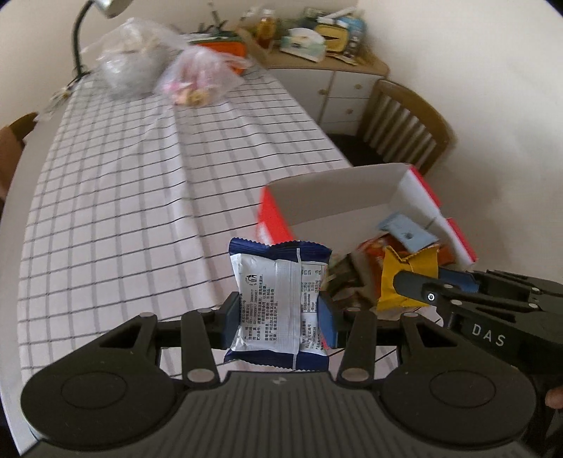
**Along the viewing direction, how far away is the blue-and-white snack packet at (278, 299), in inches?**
5.6 inches

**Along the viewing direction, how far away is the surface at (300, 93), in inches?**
35.4 inches

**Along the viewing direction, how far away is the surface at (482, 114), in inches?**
25.4 inches

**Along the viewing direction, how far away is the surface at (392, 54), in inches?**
34.8 inches

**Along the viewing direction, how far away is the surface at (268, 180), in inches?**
18.7 inches

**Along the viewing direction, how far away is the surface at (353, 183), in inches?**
15.5 inches

